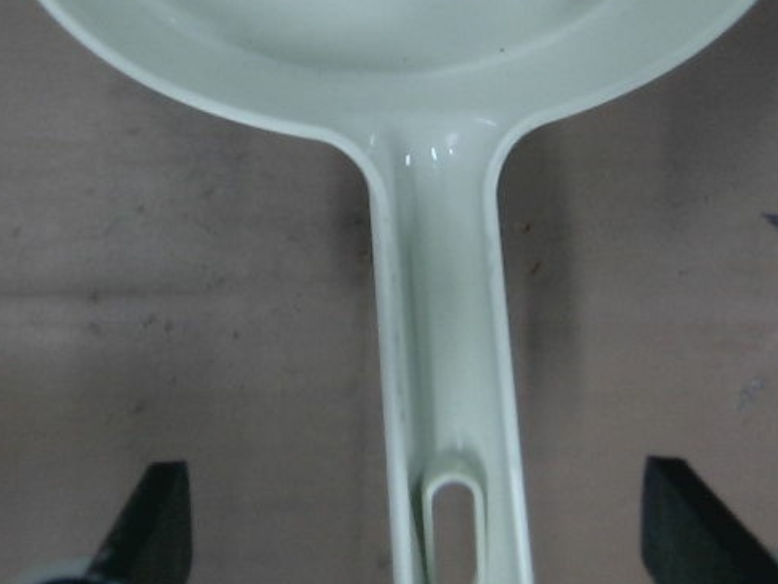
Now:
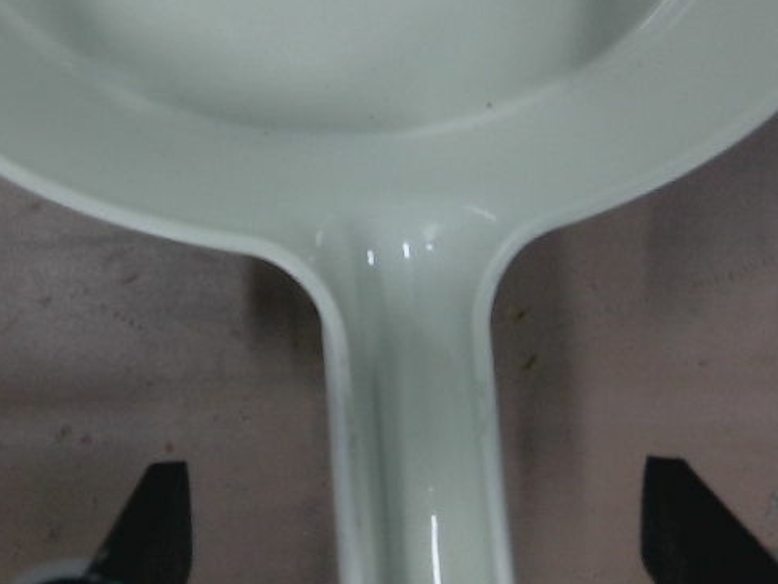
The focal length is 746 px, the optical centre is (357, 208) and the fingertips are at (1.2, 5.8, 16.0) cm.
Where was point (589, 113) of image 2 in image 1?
[581, 52]
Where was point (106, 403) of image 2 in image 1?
[185, 296]
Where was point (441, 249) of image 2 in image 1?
[459, 146]
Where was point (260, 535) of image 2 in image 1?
[309, 411]
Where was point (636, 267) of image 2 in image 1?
[625, 188]
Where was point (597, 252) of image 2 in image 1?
[592, 176]
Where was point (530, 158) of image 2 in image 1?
[532, 85]
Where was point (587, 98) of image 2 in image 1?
[582, 41]
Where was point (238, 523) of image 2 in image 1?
[290, 401]
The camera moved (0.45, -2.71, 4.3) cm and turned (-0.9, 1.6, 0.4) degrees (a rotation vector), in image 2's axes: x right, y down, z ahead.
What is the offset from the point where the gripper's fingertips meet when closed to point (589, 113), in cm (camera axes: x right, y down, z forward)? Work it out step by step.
In image 1: (581, 52)
Lens distortion: small
Corrected for the turn = (581, 52) rotated by (0.9, -1.6, -0.4) degrees = (558, 40)
Shift in y = 40 - 113 = -73 px
Pixels from centre = 40 - 208 = -168 px
Depth = (focal length * move down - pixels from centre * move ahead) / shift = (746 * (-2.71) - (-168) * 4.3) / (-73) = (-2021.66 - (-722.4)) / (-73) = -1299.26 / (-73) = 17.8 cm
Right of the camera = (x - centre x) * depth / focal length = (589 - 357) * 17.8 / 746 = 5.5 cm
Down from the camera = (y - centre y) * depth / focal length = (113 - 208) * 17.8 / 746 = -2.3 cm
Offset = (right, down, depth) - fingertips = (5.5, -2.3, 17.8) - (1.2, 5.8, 16.0) = (4.3, -8.1, 1.8) cm
Between the fingers? no
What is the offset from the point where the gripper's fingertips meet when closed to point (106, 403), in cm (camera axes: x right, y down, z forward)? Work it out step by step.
In image 1: (185, 296)
Lens distortion: small
Corrected for the turn = (185, 296) rotated by (0.9, -1.6, -0.4) degrees = (164, 286)
Shift in y = 286 - 403 = -117 px
Pixels from centre = 286 - 208 = 78 px
Depth = (focal length * move down - pixels from centre * move ahead) / shift = (746 * (-2.71) - 78 * 4.3) / (-117) = (-2021.66 - 335.4) / (-117) = -2357.06 / (-117) = 20.1 cm
Right of the camera = (x - centre x) * depth / focal length = (106 - 357) * 20.1 / 746 = -6.8 cm
Down from the camera = (y - centre y) * depth / focal length = (403 - 208) * 20.1 / 746 = 5.3 cm
Offset = (right, down, depth) - fingertips = (-6.8, 5.3, 20.1) - (1.2, 5.8, 16.0) = (-8.0, -0.5, 4.1) cm
Between the fingers? no
